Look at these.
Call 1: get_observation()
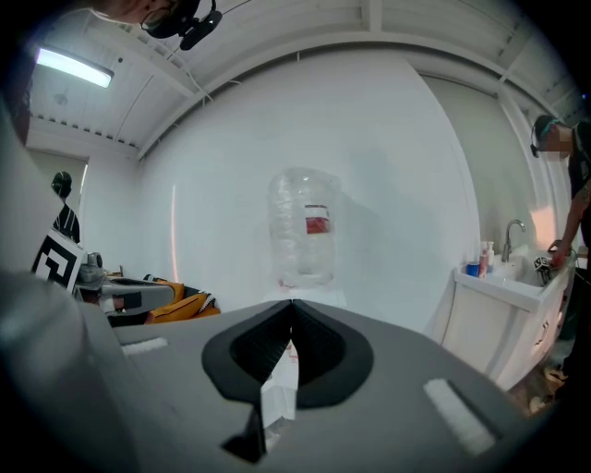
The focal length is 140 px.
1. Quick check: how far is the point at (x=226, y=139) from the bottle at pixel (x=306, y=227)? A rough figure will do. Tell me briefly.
roughly 114 centimetres
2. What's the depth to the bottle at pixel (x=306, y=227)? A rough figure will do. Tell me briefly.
It's 49 centimetres away.
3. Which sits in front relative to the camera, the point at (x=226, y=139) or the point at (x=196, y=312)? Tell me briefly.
The point at (x=196, y=312), by the look of it.
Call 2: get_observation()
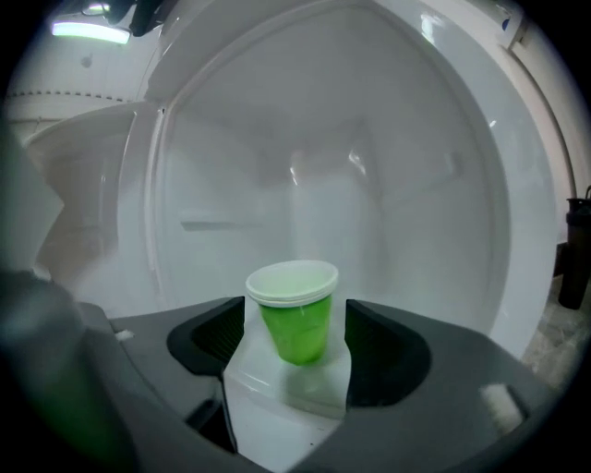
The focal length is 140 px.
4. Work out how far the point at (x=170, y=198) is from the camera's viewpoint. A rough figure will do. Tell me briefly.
The point at (x=170, y=198) sits about 12 centimetres away.
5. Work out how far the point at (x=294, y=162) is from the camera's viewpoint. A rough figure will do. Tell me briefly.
About 19 centimetres from the camera.
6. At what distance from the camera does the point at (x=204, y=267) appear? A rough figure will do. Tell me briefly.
15 centimetres, roughly.
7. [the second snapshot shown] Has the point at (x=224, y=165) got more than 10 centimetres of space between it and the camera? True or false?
True.
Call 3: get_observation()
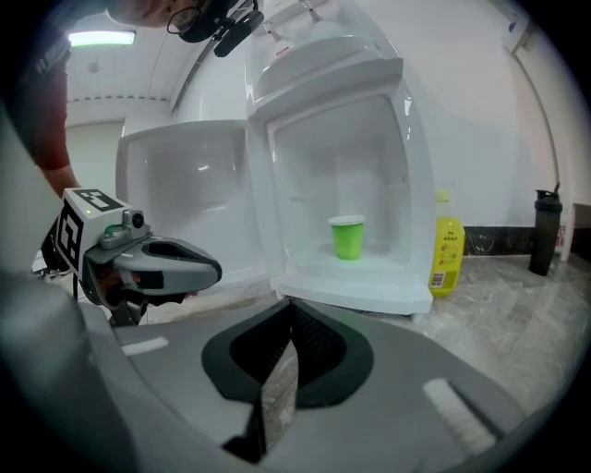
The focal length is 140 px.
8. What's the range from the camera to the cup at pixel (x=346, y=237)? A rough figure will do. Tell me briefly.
Estimated at 25 centimetres.
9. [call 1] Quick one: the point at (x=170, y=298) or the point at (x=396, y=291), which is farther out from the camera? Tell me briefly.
My answer is the point at (x=170, y=298).
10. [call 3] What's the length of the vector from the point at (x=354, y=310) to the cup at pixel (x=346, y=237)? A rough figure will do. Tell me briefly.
I get 13 centimetres.
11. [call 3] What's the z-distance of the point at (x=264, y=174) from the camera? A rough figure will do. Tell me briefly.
I'd estimate 26 centimetres.
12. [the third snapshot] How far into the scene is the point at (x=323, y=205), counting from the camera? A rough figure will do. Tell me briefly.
37 centimetres from the camera.
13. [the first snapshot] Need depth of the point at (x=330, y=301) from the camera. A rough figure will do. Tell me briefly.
Depth: 44 centimetres.
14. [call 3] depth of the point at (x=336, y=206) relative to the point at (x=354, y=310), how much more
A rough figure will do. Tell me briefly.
Looks like 15 centimetres.
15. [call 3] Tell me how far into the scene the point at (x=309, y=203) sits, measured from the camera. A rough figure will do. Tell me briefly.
I'd estimate 34 centimetres.
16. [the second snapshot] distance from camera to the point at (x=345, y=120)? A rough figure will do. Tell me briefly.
About 15 centimetres from the camera.
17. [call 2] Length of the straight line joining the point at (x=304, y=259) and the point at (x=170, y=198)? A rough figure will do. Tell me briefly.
Straight line: 18 centimetres.
